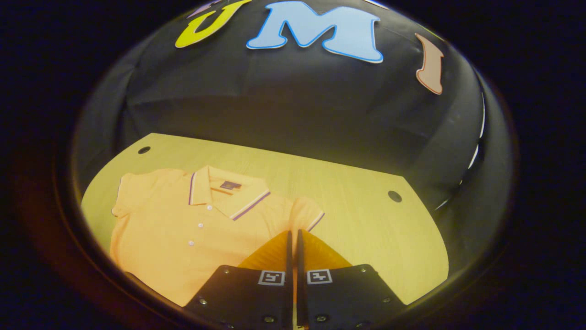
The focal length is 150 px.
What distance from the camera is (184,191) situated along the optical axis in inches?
8.92

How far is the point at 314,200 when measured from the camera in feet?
0.95

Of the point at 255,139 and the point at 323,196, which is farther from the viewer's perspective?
the point at 255,139

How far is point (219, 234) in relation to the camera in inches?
6.97

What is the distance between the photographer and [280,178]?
1.093ft

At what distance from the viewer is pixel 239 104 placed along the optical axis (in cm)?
34.1

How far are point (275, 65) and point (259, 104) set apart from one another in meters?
0.13

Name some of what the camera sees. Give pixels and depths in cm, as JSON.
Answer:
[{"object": "orange polo shirt", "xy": [182, 225], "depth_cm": 16.9}, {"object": "light wooden table", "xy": [366, 220], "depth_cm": 25.4}]

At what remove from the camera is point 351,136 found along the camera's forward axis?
0.39 metres

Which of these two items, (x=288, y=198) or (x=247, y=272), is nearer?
(x=247, y=272)

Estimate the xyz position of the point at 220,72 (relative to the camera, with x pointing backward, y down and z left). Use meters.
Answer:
(-0.279, -0.300, 0.201)

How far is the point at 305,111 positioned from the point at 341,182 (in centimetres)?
22.7

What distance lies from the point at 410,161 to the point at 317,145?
0.37 meters

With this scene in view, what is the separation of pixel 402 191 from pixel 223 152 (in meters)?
0.56

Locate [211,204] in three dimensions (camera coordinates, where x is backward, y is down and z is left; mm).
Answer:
(-221, 70, 144)

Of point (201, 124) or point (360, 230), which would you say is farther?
point (201, 124)

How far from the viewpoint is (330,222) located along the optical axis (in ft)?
0.79

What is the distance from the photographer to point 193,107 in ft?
1.12
